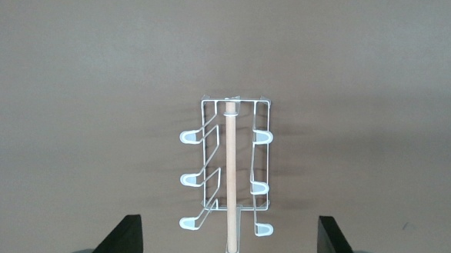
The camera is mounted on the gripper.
Along the hand's own axes, what displacement gets it to the wooden rod seen at 229,105?
16 millimetres to the left / 61 millimetres up / 256 millimetres forward
